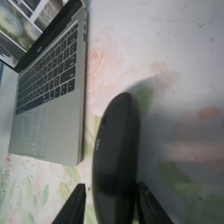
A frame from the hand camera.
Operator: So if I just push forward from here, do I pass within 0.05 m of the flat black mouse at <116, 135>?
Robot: Yes.
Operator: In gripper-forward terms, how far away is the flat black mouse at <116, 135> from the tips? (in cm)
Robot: About 1.6 cm.
